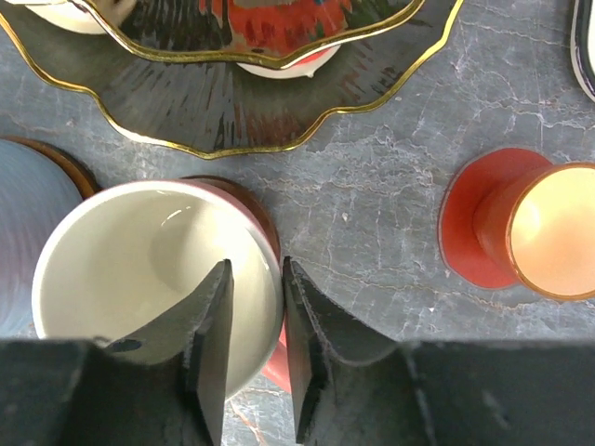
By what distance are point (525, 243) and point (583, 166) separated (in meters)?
0.064

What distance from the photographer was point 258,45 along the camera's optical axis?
107 mm

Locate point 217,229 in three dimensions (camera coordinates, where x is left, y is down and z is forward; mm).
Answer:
(40, 3, 195)

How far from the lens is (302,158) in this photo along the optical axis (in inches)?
9.29

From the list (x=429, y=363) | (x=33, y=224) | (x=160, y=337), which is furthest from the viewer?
(x=33, y=224)

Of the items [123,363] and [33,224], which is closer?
[123,363]

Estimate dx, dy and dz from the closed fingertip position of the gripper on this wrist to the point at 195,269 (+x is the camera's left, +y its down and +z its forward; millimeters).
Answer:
(36, 6, 47)

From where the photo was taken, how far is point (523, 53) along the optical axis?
0.243m

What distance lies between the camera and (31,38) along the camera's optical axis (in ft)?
0.587

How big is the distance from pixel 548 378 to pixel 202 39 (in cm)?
10.4

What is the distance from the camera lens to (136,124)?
0.620 feet

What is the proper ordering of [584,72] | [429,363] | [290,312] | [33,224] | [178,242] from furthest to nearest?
1. [584,72]
2. [178,242]
3. [33,224]
4. [290,312]
5. [429,363]

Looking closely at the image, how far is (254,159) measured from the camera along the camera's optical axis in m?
0.233

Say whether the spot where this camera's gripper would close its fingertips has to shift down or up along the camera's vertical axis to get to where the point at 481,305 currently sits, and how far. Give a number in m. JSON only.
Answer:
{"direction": "down", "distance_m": 0.034}

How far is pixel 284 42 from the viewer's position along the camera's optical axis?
0.352 feet

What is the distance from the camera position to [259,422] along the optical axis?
25.2 cm

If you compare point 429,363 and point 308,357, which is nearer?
point 429,363

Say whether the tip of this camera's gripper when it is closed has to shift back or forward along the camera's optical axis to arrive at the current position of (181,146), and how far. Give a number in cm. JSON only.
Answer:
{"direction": "forward", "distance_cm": 4.2}

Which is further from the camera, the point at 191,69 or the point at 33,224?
the point at 191,69

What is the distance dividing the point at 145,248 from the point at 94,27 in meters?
0.109

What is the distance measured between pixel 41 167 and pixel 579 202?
0.874 feet

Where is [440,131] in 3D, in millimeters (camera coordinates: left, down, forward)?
(-83, -54, 243)

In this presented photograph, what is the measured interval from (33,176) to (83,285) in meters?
0.078

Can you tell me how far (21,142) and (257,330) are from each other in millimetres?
174

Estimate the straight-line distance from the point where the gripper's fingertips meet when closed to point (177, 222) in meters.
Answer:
0.065

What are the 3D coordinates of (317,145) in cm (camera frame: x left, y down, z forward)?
(-1.1, -4.5, 23.6)

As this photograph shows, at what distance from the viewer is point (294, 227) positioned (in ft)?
0.787
